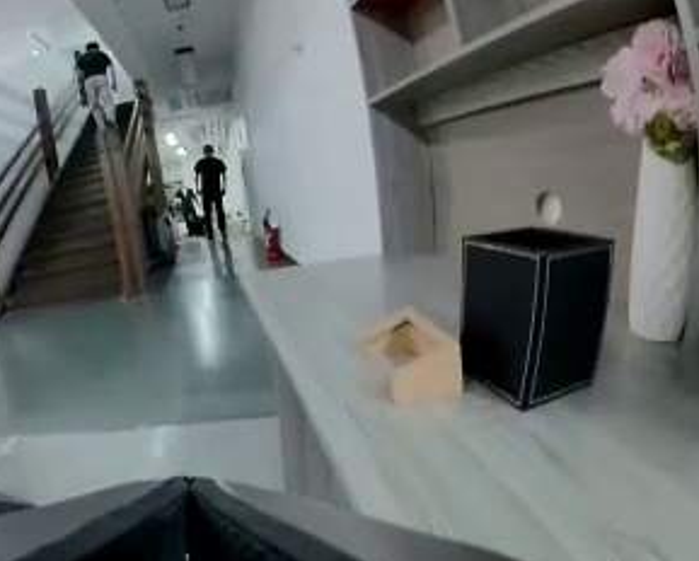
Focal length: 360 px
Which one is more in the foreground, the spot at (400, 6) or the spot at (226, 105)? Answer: the spot at (400, 6)
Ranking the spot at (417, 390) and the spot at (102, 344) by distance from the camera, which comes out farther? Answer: the spot at (102, 344)
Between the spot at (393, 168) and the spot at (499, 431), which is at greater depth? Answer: the spot at (393, 168)
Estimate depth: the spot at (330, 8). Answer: approximately 1248 mm
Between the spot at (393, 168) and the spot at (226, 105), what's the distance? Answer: approximately 3947 mm
